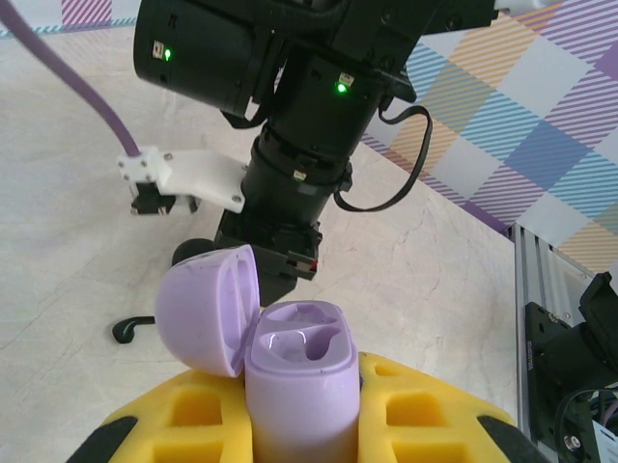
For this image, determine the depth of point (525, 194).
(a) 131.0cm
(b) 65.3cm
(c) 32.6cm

b

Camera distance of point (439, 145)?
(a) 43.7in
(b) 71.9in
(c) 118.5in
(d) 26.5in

d

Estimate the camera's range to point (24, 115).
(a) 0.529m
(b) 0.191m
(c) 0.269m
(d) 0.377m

d

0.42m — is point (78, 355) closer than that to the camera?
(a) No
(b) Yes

b

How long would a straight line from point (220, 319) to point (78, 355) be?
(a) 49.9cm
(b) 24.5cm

b

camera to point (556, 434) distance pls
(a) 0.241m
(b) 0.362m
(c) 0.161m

b

